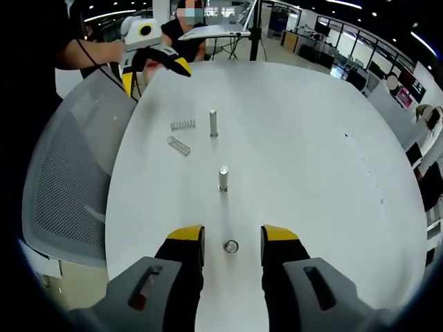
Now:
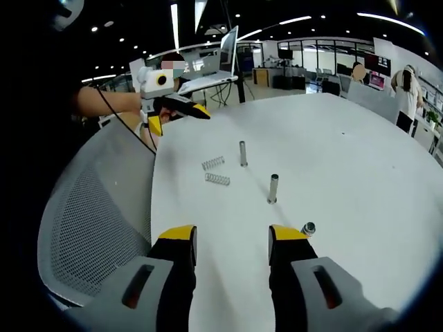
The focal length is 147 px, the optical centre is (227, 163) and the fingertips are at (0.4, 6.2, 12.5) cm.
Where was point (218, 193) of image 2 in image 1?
[174, 161]
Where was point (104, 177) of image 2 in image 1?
[83, 124]
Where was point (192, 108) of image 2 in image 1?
[174, 63]
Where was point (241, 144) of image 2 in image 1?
[212, 113]
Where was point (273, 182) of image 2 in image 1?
[221, 175]
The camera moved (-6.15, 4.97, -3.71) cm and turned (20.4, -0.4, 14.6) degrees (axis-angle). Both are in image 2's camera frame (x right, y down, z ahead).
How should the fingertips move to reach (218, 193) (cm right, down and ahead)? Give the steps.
Match in image 1: (174, 161)
Lens distortion: small
With the camera's turn undone = (174, 161) rotated by (-20.4, 0.4, -14.6) degrees = (179, 230)
Disparity in x = 179 - 218 = -39 px
Pixels from centre = 179 - 227 = -48 px
Depth = (focal length * move right - pixels from centre * move ahead) / disparity = (147 * (-6.15) - (-48) * (-3.71)) / (-39) = (-904.05 - 178.08) / (-39) = -1082.13 / (-39) = 27.7 cm
Right of the camera = (x - centre x) * depth / focal length = (218 - 227) * 27.7 / 147 = -1.7 cm
Down from the camera = (y - centre y) * depth / focal length = (193 - 163) * 27.7 / 147 = 5.7 cm
From the fingertips = (right, down, depth) - fingertips = (-1.7, 5.7, 27.7) - (0.4, 6.2, 12.5) = (-2.1, -0.5, 15.2) cm
Between the fingers? no
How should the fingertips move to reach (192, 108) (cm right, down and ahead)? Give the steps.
Match in image 1: (174, 63)
Lens distortion: too large to triangulate
Depth: about 29.4 cm
Right of the camera: about -7.6 cm
Down from the camera: about -11.8 cm
From the fingertips = (right, down, depth) - fingertips = (-7.6, -11.8, 29.4) - (0.4, 6.2, 12.5) = (-8.0, -18.0, 16.9) cm
Between the fingers? no
